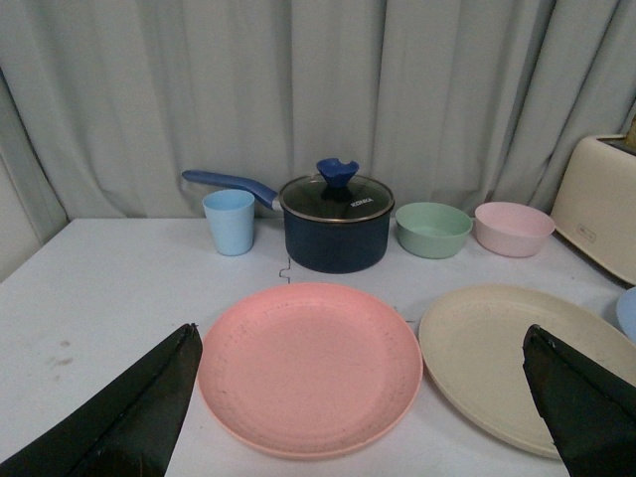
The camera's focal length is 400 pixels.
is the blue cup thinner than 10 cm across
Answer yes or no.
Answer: yes
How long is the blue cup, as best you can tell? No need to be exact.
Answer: 10 cm
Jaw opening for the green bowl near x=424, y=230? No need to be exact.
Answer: 11 cm
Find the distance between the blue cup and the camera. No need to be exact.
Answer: 56 cm
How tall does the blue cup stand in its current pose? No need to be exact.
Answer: 9 cm
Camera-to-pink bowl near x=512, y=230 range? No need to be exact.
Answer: 67 cm
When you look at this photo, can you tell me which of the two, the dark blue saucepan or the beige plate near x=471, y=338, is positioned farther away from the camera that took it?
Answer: the dark blue saucepan
